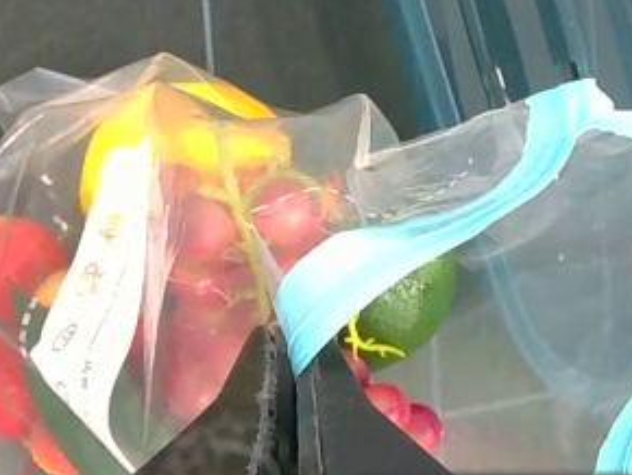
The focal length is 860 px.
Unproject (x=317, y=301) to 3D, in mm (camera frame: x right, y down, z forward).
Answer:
(0, 10, 128)

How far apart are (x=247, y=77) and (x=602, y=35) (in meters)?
0.204

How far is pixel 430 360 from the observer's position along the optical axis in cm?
42.8

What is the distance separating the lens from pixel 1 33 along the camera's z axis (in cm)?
35.1

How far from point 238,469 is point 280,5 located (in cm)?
33.7

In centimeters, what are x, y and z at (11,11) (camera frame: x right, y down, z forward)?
(-12.5, -9.3, 35.2)

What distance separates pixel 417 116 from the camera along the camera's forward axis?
0.423 m

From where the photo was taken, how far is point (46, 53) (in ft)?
1.172

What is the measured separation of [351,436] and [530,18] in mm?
393

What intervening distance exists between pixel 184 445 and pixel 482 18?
0.381 metres

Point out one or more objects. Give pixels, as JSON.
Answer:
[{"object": "mostly filled bag", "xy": [127, 295]}]

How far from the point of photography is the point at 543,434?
0.452 meters

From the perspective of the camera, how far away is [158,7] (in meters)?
0.375

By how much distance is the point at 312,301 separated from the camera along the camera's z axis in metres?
0.128

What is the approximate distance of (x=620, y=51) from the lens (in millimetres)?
468
